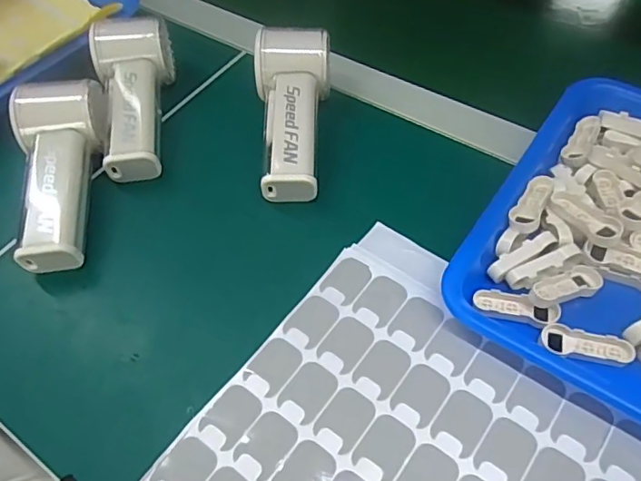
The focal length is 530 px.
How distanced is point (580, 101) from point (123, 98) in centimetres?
35.8

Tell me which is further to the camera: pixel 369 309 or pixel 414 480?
pixel 369 309

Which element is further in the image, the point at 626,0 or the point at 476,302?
the point at 626,0

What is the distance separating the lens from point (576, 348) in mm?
316

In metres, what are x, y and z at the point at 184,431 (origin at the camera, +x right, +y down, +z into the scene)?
(-0.077, 0.108, 0.301)

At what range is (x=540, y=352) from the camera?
311mm

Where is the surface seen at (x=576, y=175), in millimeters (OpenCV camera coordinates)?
(178, -45, 370)

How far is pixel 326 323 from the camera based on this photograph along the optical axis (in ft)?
1.09

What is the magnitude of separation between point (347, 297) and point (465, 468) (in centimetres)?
11.9

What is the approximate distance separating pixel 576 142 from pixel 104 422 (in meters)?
0.37

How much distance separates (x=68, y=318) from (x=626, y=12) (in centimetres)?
73.4

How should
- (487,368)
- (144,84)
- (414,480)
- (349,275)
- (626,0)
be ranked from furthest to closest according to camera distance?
(626,0)
(144,84)
(349,275)
(487,368)
(414,480)

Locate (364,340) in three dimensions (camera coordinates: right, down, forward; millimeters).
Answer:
(27, 61, 325)

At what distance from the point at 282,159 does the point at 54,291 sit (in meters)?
0.18

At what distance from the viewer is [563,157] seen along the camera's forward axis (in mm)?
391

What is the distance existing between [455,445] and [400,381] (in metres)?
0.04

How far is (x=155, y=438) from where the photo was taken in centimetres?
29.8

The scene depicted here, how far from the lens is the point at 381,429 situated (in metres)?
0.29

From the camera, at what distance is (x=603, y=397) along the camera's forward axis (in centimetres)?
29.6

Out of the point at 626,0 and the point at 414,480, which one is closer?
the point at 414,480

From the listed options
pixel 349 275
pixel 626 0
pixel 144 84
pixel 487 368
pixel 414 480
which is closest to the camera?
pixel 414 480

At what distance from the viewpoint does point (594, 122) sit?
40.1 cm

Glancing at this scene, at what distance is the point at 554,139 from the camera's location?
1.284ft
